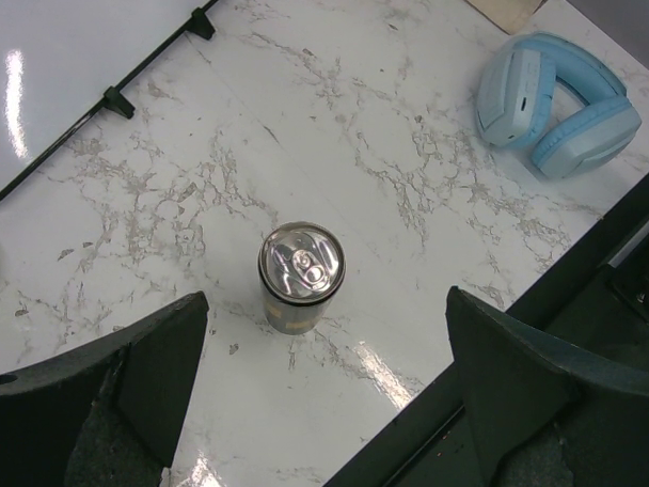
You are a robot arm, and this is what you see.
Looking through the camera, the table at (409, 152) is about 48.5 cm away.
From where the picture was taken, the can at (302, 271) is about 26.3 cm away.
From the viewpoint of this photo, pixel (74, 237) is 40.0 cm away.
